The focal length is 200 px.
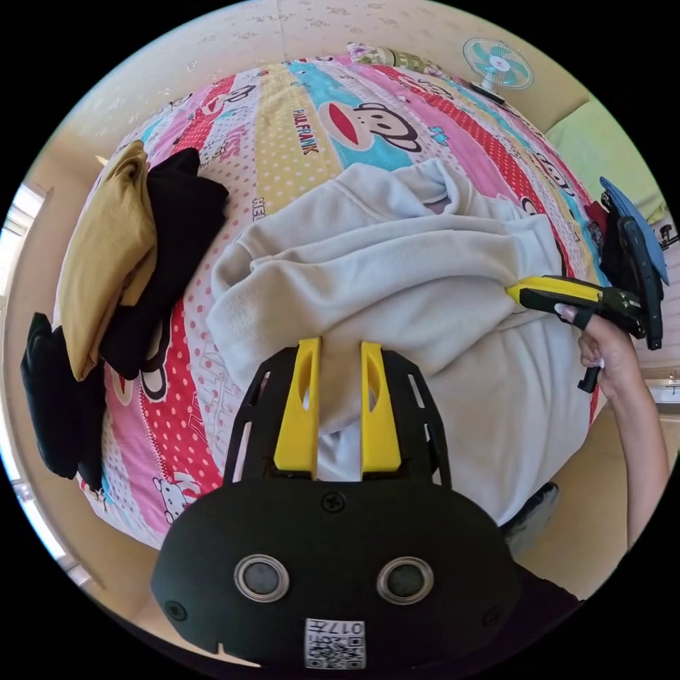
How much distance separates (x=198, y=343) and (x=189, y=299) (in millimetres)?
58

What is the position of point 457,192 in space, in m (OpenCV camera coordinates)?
(0.143, -0.191, 0.177)

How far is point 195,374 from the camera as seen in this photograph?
0.630 ft

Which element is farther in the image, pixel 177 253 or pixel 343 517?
pixel 177 253

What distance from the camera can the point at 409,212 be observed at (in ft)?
0.57

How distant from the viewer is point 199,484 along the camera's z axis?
0.18 metres

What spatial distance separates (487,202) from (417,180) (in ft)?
0.41

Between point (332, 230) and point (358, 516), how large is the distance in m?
0.20

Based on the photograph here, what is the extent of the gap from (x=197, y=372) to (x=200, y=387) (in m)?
0.02

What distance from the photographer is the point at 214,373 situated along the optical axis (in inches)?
7.52

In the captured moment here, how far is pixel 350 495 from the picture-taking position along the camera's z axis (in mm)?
48

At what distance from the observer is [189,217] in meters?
0.16

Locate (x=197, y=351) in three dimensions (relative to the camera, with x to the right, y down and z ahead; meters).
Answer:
(-0.164, 0.006, 0.194)

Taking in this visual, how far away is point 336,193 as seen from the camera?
167 mm

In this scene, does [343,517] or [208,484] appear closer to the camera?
[343,517]

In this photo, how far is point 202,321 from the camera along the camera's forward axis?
0.20 metres

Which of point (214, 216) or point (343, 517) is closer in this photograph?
point (343, 517)

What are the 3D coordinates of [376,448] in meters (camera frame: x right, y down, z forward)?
(0.013, 0.038, 0.067)

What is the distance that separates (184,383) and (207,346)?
0.06 m

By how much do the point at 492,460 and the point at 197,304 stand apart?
40.3 cm

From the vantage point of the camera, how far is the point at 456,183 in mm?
184
